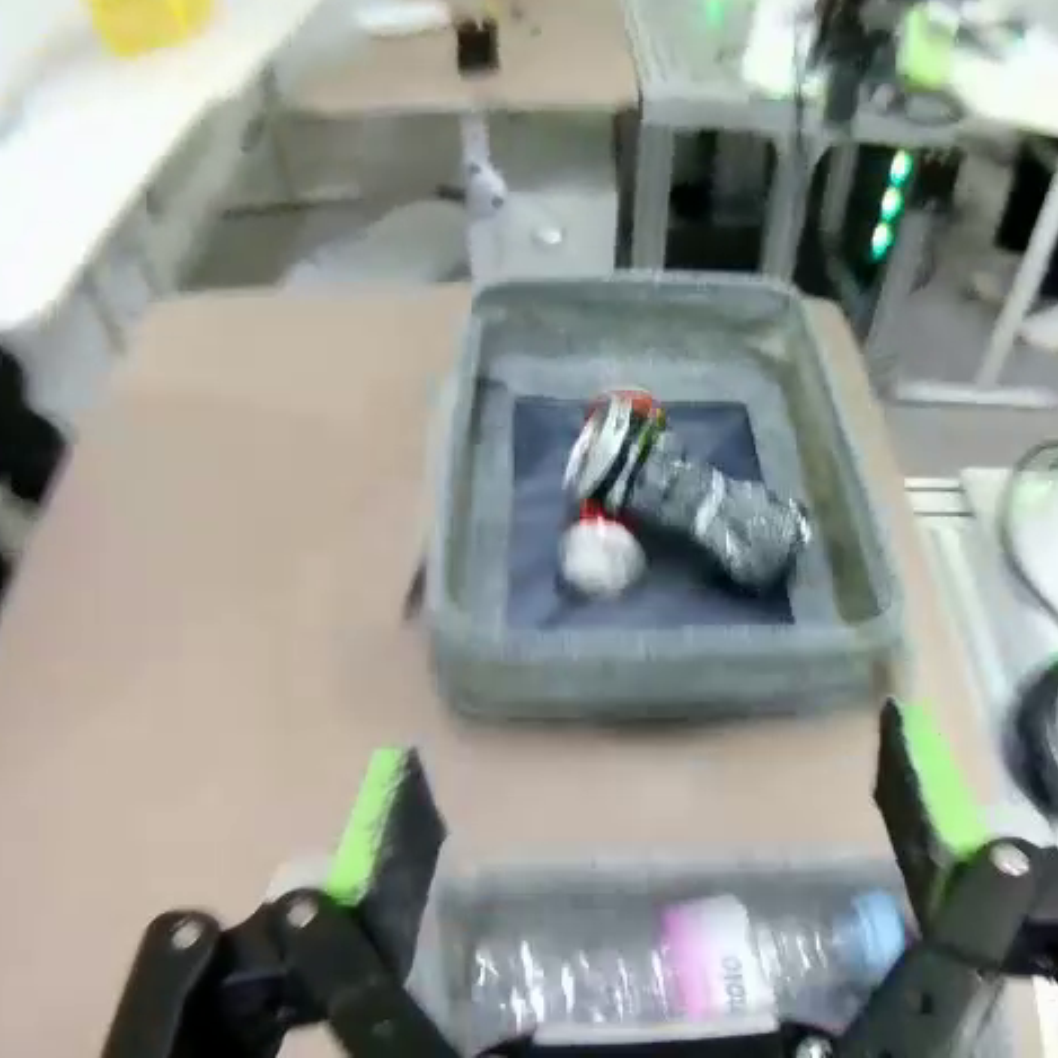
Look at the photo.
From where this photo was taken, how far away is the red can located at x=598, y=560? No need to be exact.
42 centimetres.
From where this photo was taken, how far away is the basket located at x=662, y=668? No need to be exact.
35 centimetres.
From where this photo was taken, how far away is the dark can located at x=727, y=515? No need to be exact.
44 centimetres.
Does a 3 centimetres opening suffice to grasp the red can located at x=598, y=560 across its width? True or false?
False.
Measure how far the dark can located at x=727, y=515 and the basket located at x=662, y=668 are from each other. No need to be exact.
12 centimetres.
